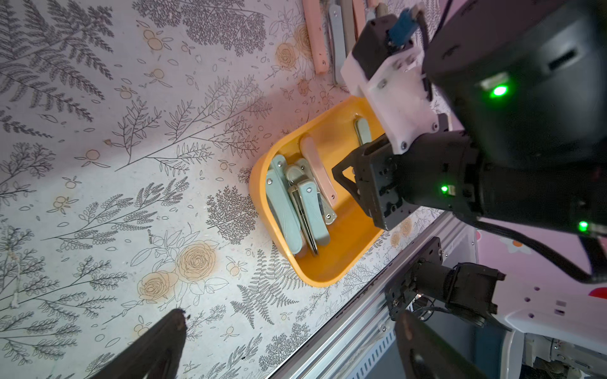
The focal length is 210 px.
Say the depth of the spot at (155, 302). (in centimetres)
approx. 21.1 centimetres
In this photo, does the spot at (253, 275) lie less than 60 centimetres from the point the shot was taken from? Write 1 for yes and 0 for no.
1
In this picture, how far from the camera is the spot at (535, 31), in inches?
approx. 2.6 inches
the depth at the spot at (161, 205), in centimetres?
approx. 20.8 centimetres
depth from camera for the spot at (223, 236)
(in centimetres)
approx. 24.2 centimetres
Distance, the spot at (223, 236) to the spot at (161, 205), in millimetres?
approx. 69 millimetres
